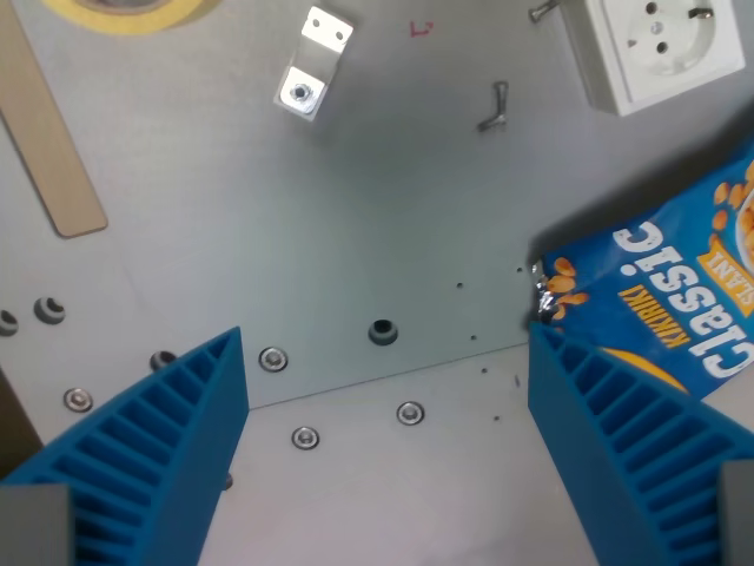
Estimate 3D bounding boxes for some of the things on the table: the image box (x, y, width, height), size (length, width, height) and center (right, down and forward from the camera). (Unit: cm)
metal bracket: [275, 7, 78, 114], [5.1, 2.2, 3.0], [-3.2, -11.1, 36.3] cm

